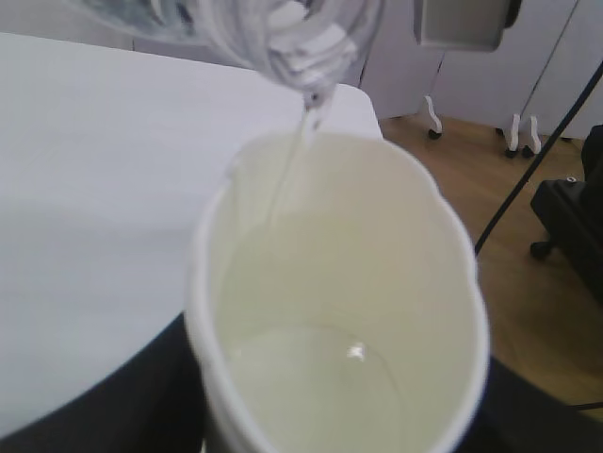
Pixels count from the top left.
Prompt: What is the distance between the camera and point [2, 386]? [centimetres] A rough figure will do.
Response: 20 cm.

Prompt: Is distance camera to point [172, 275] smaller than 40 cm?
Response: Yes.

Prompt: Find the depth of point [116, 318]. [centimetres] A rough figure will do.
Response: 24 cm.

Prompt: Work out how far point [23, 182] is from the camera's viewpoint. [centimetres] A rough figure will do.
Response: 30 cm.

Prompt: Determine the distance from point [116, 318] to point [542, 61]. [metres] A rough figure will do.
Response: 2.00 m.

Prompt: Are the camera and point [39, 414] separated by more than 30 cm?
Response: No.

